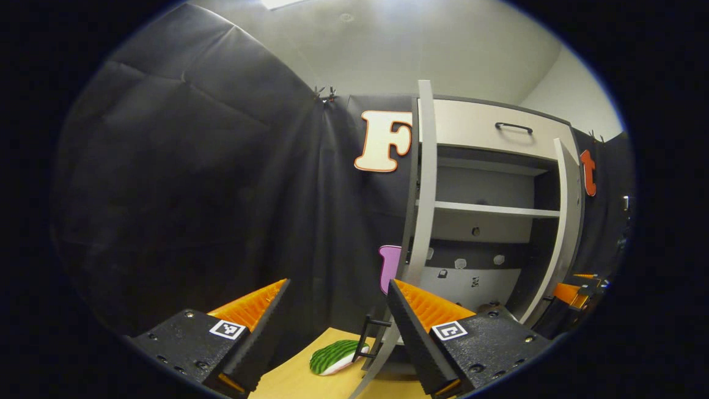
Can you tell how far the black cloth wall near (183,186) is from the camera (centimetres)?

28.7 centimetres

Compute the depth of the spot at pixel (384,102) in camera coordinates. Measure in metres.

0.803 metres

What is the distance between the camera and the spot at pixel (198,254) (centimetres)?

32.5 centimetres

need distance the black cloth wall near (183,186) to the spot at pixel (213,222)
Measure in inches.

4.9 inches

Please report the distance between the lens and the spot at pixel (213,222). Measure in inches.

14.5 inches

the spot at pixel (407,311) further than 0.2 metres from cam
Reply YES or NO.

NO

